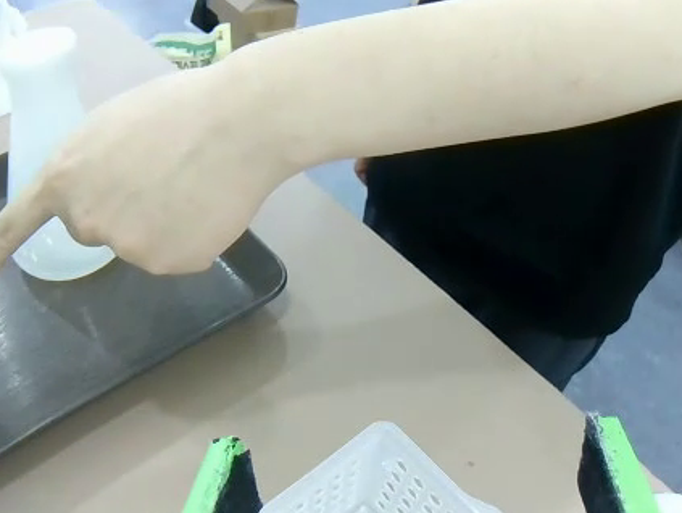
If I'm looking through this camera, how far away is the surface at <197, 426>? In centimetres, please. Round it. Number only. 35
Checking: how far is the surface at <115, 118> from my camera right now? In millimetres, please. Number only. 237
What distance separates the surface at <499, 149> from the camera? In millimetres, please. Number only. 457
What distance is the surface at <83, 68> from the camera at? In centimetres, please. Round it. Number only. 64
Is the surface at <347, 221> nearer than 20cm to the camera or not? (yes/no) no
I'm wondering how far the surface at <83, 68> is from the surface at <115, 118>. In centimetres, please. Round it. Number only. 49
